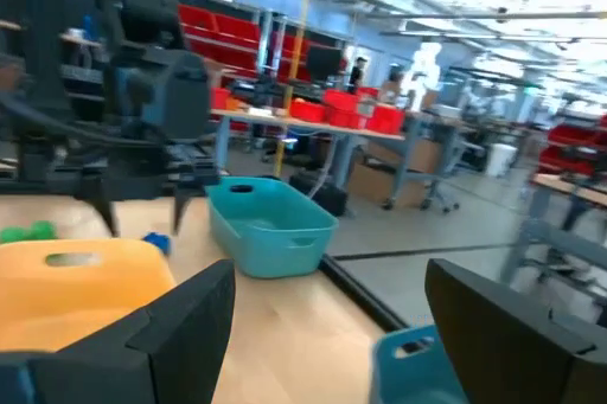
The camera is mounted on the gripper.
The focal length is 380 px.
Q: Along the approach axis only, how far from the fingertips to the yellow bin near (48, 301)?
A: 18.8 cm
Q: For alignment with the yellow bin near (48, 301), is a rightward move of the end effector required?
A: no
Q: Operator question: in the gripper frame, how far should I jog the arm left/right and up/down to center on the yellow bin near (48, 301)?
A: 22.8 cm left; 13.9 cm down
